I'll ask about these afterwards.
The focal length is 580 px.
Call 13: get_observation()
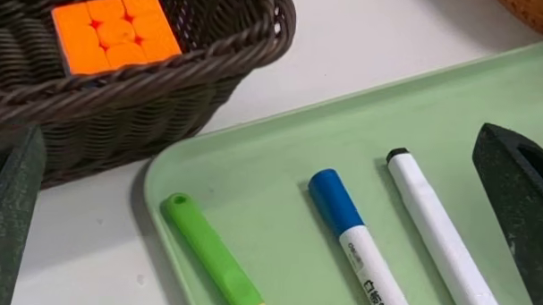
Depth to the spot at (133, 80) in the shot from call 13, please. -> 23.1 centimetres
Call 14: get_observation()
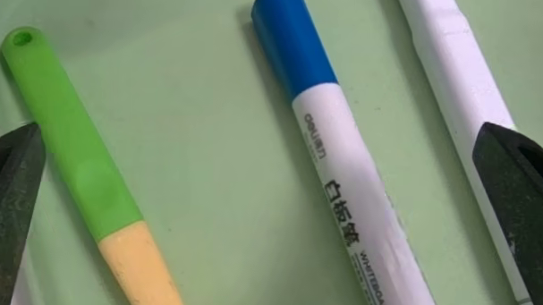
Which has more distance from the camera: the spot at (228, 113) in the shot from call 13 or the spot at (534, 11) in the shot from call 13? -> The spot at (534, 11) in the shot from call 13
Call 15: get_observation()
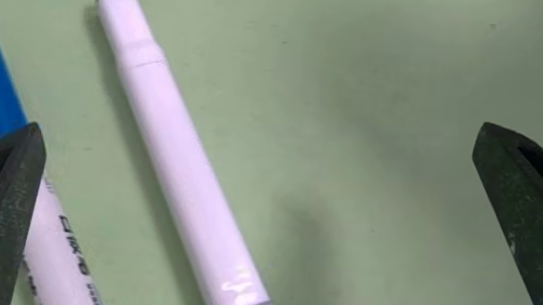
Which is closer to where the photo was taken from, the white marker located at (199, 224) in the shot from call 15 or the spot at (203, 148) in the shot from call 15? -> The white marker located at (199, 224) in the shot from call 15
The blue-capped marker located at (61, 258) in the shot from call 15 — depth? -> 15.0 centimetres
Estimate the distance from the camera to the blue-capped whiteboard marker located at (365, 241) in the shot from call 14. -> 15.9 centimetres
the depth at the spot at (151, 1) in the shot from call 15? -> 20.7 centimetres
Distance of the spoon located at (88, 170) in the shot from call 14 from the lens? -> 15.9 centimetres
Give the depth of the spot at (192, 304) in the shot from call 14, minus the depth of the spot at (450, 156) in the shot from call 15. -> -3.5 centimetres
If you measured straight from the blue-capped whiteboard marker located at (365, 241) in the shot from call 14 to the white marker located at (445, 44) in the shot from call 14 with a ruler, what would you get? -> 7.0 centimetres
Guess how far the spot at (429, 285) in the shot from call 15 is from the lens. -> 17.7 centimetres
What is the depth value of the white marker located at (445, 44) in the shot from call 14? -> 18.6 centimetres
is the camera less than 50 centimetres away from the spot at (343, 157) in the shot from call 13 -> Yep
